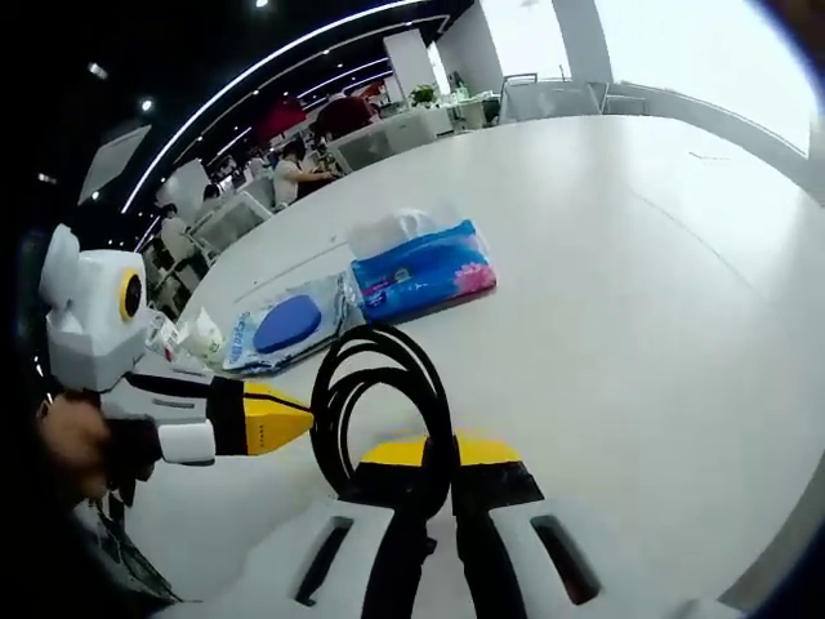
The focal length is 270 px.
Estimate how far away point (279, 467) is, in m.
0.199
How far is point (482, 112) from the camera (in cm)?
227.6
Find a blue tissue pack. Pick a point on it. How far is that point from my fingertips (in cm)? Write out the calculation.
Where the fingertips would meet: at (457, 427), depth ≈ 12.8 cm
Blue tissue pack: at (436, 267), depth ≈ 27.2 cm
Ahead = object depth − fingertip depth = 27.2 − 12.8 = 14.4 cm
Right of the fingertips ≈ -0.9 cm
Down from the fingertips ≈ -10.4 cm
Straight-line distance = √(ahead² + right² + down²) = √(14.4² + (-0.9)² + (-10.4)²) = 17.8 cm
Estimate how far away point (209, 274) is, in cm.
80.1
